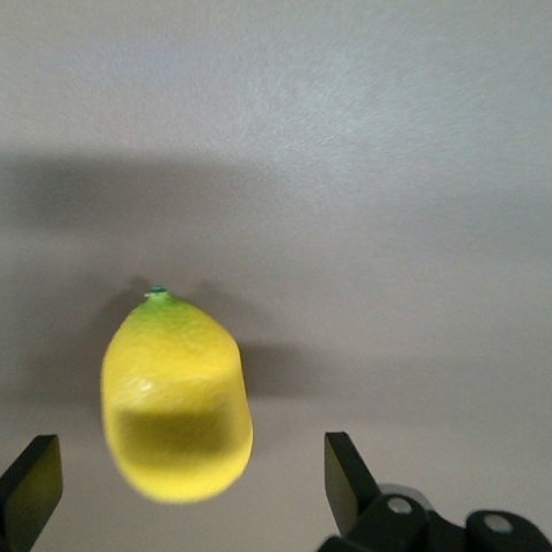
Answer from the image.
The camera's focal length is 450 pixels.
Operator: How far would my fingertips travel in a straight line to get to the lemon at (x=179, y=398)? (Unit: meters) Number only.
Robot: 0.019
